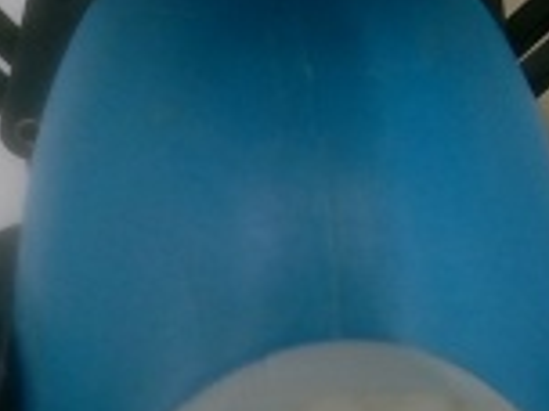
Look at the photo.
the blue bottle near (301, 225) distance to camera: 6.7 cm
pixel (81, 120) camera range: 7.6 cm
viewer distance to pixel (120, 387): 6.8 cm
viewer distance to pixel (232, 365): 6.4 cm
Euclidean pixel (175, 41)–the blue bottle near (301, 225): 2.2 cm
